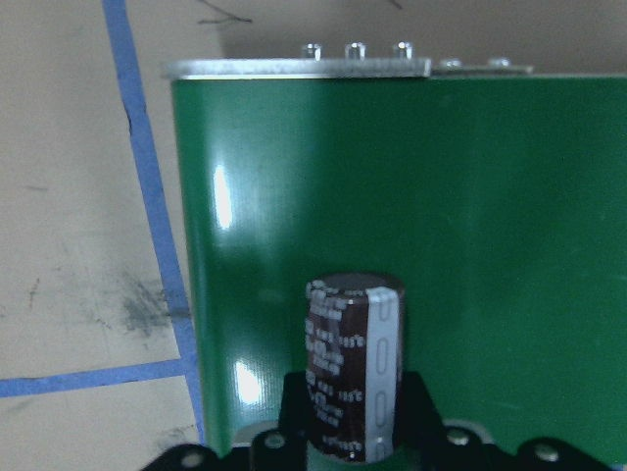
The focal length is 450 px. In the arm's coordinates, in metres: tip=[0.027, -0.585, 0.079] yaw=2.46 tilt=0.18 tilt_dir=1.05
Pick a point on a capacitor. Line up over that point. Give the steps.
Capacitor: pixel (353, 368)
Where the gripper would land: (351, 399)
Error right in the picture ≈ -0.002 m
Error up in the picture ≈ 0.027 m
Picture right, in the arm's axes = (cos(yaw), sin(yaw)) = (cos(2.46), sin(2.46)) = (-0.777, 0.630)
Picture up, in the arm's axes = (-sin(yaw), cos(yaw)) = (-0.630, -0.777)
Move = error right × picture right + error up × picture up = -0.002 × (-0.777, 0.630) + 0.027 × (-0.630, -0.777) = (-0.015, -0.022) m
Goal = tip + move = (0.027, -0.585) + (-0.015, -0.022) = (0.012, -0.607) m
Length of the move = √((-0.015)² + (-0.022)²) = 0.027 m
Lined up to begin with (within 0.02 m)? 0.027 ≥ 0.02, so no
